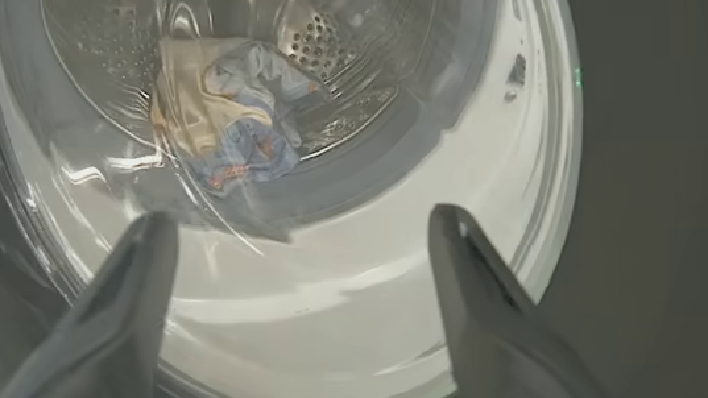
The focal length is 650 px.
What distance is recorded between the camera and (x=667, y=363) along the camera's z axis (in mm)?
195

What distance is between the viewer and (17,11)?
1.129ft

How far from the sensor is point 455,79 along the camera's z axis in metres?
0.440

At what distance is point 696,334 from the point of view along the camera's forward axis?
18.6 centimetres

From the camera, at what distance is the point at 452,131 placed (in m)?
0.464

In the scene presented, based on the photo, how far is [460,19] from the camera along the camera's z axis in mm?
413

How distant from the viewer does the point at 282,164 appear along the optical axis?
1.608ft

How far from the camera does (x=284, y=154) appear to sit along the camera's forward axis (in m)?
0.490
